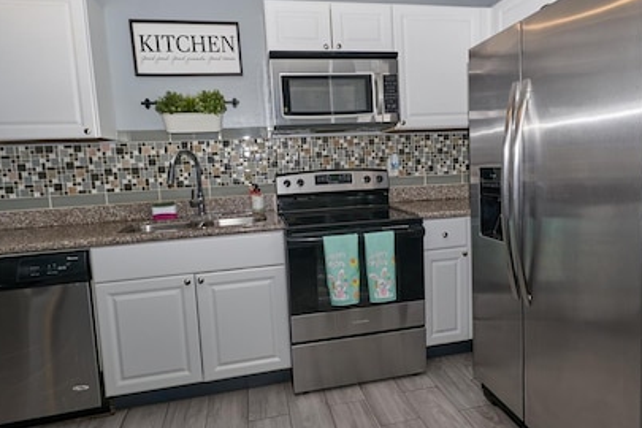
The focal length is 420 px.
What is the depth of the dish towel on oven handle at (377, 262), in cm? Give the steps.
Edge pixels: (378, 231), (382, 303)
True size ≈ 37.2 cm
Apparent size = sqrt((382 - 378)^2 + (303 - 231)^2) = 72 px
Distance from the camera = focal length * true size / apparent size = 420 * 37.2 / 72 = 217.0 cm
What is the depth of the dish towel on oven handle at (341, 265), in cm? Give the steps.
Edge pixels: (340, 234), (343, 306)
True size ≈ 36.7 cm
Apparent size = sqrt((343 - 340)^2 + (306 - 234)^2) = 72 px
Distance from the camera = focal length * true size / apparent size = 420 * 36.7 / 72 = 214.1 cm
